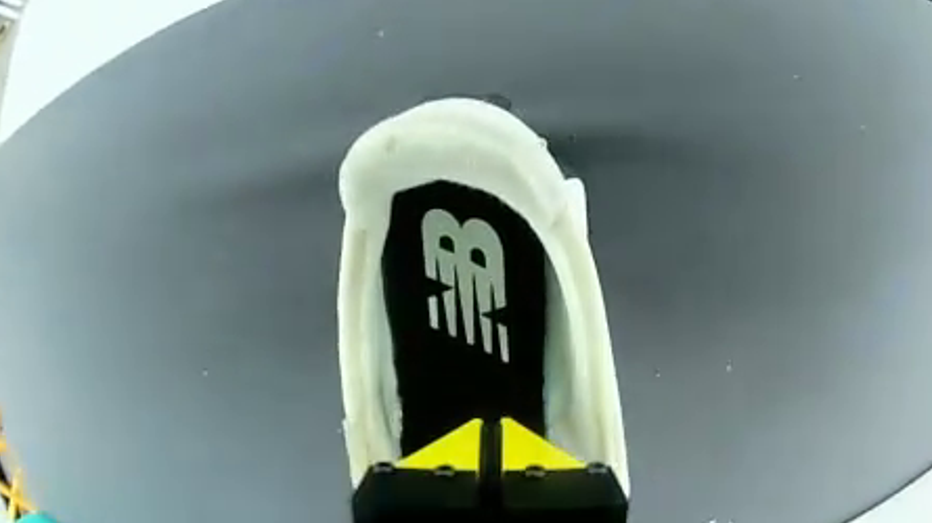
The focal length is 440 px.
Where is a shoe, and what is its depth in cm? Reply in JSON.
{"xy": [468, 302], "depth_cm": 14.7}
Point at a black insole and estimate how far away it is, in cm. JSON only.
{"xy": [463, 260], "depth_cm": 14.5}
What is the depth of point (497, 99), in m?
0.194
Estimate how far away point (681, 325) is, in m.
0.196
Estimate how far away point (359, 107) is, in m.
0.198
